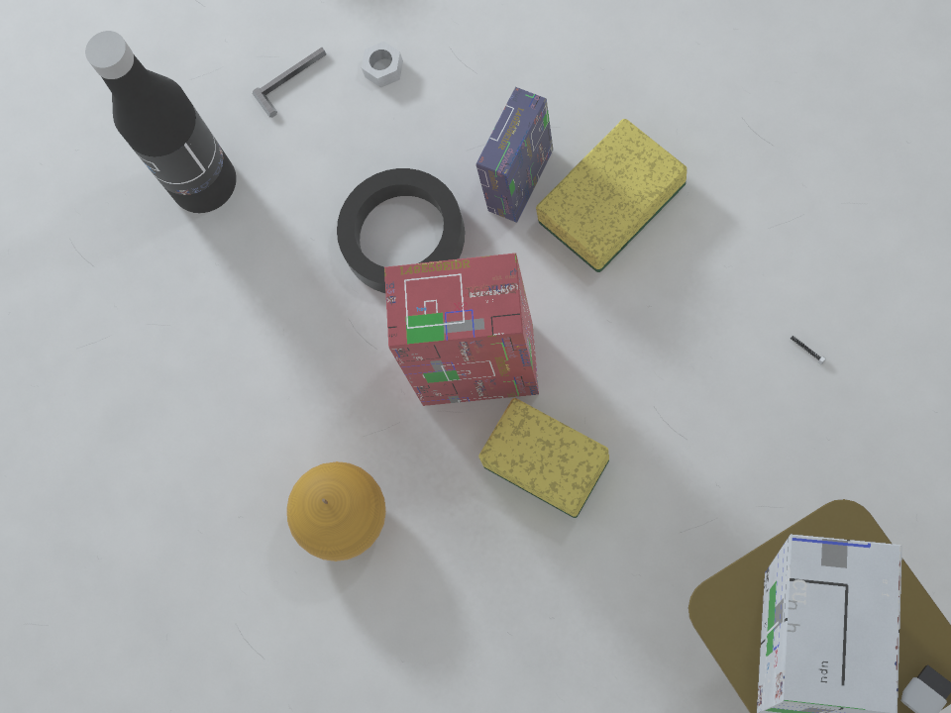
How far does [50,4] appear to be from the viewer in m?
1.262

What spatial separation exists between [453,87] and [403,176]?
0.345 ft

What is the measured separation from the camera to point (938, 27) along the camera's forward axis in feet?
3.783

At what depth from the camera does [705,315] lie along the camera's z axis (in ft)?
3.616

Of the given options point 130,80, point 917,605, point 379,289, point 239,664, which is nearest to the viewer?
point 917,605

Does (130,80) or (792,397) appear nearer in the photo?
(130,80)

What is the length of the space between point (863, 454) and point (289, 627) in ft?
1.547

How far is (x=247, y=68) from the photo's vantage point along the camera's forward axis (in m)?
1.218

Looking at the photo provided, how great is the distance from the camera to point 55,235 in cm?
119.1

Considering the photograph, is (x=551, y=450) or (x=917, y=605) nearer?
(x=917, y=605)

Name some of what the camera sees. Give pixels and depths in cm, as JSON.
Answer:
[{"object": "sponge", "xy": [544, 458], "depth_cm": 104.4}]

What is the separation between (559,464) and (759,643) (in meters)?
0.215

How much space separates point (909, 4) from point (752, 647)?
1.945 ft

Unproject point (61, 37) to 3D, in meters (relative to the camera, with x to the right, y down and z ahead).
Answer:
(-0.384, -0.296, 1.250)

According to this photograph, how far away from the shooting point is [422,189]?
1.138 meters

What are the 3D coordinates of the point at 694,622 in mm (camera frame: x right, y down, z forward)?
(149, 180, 913)

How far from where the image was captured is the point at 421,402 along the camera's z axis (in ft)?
3.595

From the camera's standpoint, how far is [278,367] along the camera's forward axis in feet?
3.710
